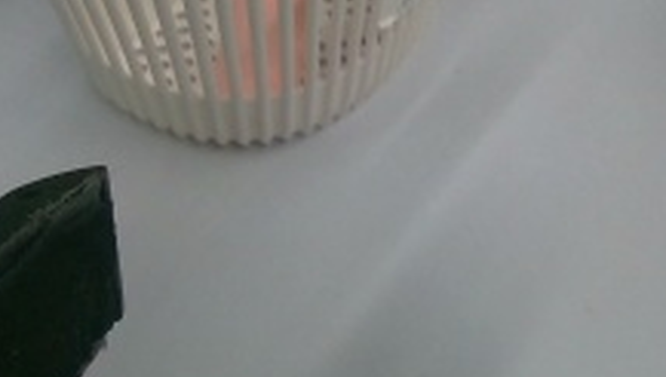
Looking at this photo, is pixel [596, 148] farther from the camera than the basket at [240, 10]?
yes
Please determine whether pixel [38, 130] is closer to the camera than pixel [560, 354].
no
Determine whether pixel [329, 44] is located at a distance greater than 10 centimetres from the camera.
yes
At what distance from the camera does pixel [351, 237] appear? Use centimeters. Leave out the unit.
22.8
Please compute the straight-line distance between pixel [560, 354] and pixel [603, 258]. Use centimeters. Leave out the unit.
3.9
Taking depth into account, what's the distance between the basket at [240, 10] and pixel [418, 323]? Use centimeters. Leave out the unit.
11.0
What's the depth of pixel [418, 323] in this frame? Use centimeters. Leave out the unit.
21.3
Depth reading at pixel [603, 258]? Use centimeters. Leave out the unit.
22.6
